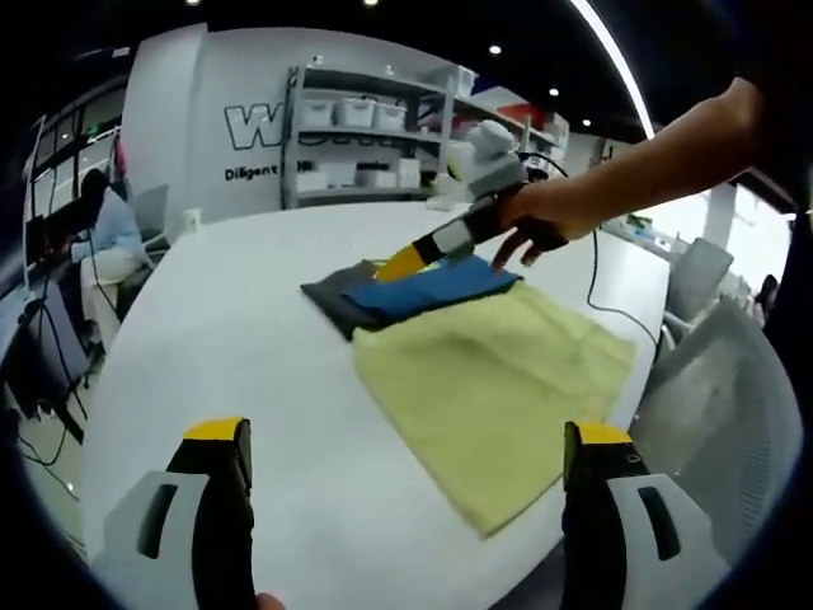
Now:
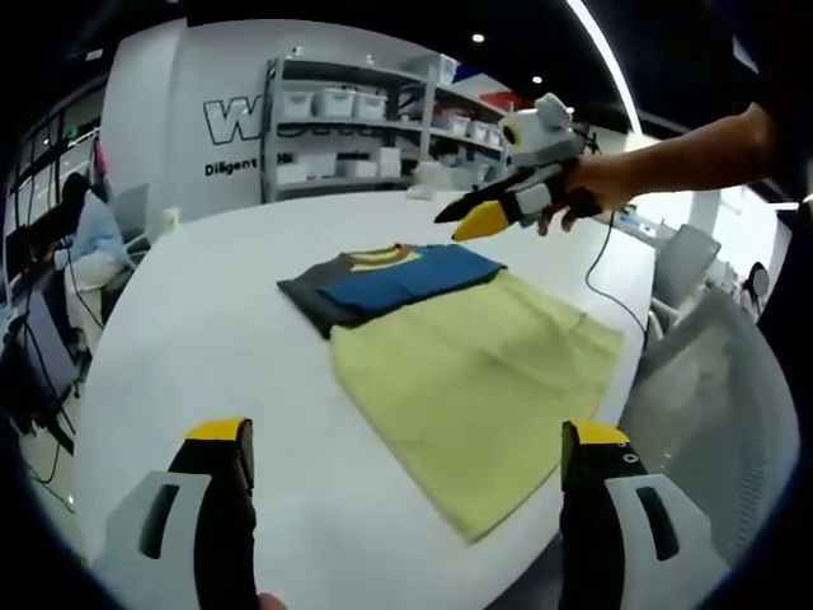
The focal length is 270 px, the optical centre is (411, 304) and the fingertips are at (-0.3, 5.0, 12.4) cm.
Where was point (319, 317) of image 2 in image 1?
[342, 319]
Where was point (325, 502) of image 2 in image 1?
[339, 497]
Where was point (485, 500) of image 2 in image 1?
[499, 496]
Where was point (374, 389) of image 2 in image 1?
[394, 390]
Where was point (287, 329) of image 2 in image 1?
[309, 331]
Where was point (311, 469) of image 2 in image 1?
[328, 465]
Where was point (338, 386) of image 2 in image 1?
[360, 387]
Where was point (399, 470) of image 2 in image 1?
[417, 467]
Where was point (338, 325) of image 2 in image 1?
[360, 328]
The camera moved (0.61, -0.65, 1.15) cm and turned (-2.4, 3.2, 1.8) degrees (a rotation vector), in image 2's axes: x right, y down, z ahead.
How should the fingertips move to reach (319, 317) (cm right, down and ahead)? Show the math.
Match in image 1: (342, 319)
Lens distortion: small
Without the rotation = (342, 319) rotated by (2.4, -3.2, -1.8) degrees = (326, 310)
Disparity in x = 326 - 319 = 7 px, too small to triangulate
Depth ≈ 29.5 cm
Right of the camera ≈ -10.5 cm
Down from the camera ≈ 1.5 cm
From the fingertips = (right, down, depth) - fingertips = (-10.5, 1.5, 29.5) - (-0.3, 5.0, 12.4) = (-10.2, -3.5, 17.1) cm
Is that point where the fingertips would close? no
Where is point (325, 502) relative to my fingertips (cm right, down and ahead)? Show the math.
Match in image 1: (339, 497)
Lens distortion: too large to triangulate
Depth ≈ 13.5 cm
Right of the camera ≈ -5.6 cm
Down from the camera ≈ 13.0 cm
From the fingertips = (right, down, depth) - fingertips = (-5.6, 13.0, 13.5) - (-0.3, 5.0, 12.4) = (-5.3, 8.0, 1.1) cm
Is that point where the fingertips would close? no
